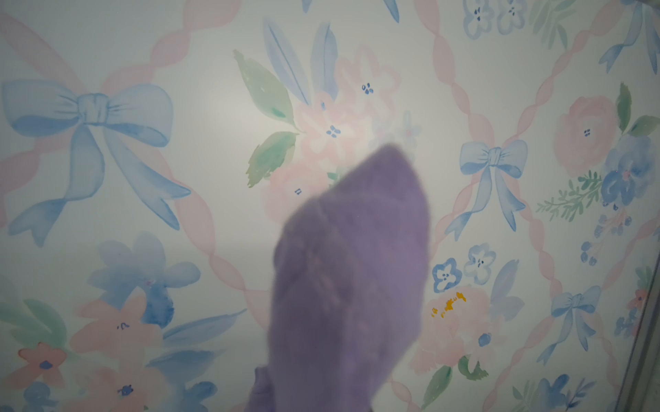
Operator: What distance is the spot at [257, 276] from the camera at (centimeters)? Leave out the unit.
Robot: 32
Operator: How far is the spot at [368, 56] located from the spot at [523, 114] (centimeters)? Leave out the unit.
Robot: 30
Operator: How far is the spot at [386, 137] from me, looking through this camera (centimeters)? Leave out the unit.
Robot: 34
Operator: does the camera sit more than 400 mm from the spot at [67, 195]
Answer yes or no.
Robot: no
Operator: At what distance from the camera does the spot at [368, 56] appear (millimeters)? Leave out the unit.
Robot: 316
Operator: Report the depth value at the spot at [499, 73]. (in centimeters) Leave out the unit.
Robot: 37
